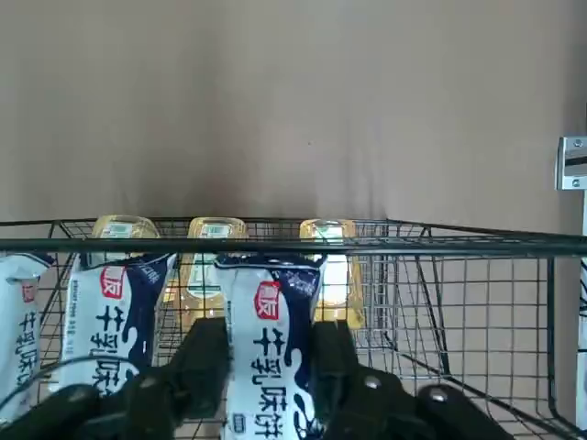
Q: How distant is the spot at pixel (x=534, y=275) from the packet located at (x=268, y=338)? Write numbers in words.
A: twenty-three inches
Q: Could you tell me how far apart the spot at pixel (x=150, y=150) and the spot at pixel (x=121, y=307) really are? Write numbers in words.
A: sixteen inches
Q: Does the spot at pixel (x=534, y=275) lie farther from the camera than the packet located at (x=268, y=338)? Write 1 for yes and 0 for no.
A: 1
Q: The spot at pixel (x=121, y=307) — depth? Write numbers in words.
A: seven inches
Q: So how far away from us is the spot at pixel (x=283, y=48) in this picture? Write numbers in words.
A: twenty-one inches
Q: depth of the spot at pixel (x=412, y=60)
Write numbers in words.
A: twenty-one inches
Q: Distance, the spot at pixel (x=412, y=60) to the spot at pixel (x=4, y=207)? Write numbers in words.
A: twenty-six inches
